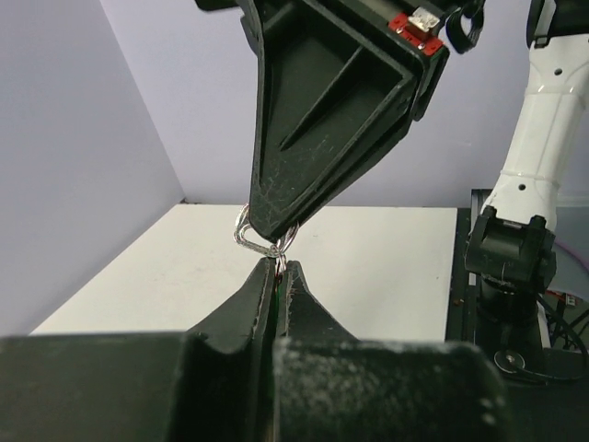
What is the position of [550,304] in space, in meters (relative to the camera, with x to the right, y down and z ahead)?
(0.335, 0.103, 0.464)

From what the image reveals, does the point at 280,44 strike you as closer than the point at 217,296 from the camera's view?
Yes

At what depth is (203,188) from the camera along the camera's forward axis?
98.6 centimetres

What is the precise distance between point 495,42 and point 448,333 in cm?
44.5

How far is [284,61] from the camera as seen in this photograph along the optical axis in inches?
6.06

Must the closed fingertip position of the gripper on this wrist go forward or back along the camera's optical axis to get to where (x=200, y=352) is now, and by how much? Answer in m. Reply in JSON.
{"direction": "back", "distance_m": 0.110}

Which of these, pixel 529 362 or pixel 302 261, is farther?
pixel 302 261

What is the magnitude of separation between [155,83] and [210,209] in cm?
32.5

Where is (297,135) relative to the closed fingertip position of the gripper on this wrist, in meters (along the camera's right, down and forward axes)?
(0.007, -0.053, -0.003)

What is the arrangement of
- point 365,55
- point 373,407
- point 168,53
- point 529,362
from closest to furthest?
1. point 373,407
2. point 365,55
3. point 529,362
4. point 168,53

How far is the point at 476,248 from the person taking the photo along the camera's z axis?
39.2 cm

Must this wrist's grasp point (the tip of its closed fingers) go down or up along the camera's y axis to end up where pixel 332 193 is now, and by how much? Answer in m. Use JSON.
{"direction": "up", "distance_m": 0.030}

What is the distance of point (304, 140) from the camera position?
146mm

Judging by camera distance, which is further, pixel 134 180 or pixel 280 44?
pixel 134 180

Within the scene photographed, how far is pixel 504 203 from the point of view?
0.380 metres

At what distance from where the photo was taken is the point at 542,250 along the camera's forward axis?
37.1 centimetres

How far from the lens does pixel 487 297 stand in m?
0.442

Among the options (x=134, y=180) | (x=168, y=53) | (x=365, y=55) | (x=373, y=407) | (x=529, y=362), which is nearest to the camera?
(x=373, y=407)

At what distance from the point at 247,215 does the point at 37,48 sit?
0.764 m

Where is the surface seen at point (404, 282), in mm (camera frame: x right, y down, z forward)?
(171, 88, 554)

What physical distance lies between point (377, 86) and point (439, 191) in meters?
0.647

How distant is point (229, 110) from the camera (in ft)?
2.668

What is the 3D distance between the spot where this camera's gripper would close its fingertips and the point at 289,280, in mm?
34

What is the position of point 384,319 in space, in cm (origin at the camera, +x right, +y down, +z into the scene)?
(12.8, 13.1, 50.6)

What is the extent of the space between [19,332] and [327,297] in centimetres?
57.7

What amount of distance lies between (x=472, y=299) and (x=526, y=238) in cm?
15.9

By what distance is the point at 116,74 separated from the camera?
2.691 ft
